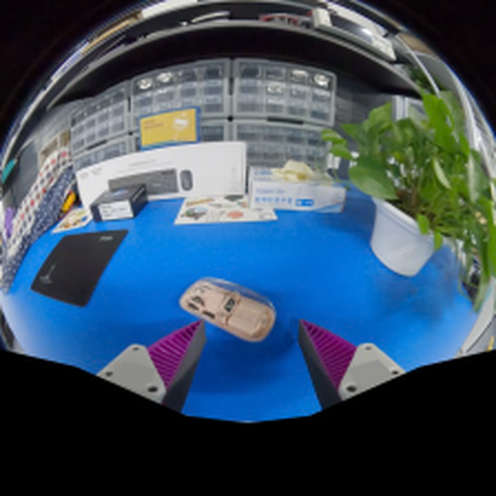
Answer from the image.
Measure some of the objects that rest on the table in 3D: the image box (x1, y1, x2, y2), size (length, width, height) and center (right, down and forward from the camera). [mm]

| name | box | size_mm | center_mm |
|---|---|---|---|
| transparent computer mouse | [179, 277, 277, 341] | [108, 64, 16] | [-20, 66, 219] |

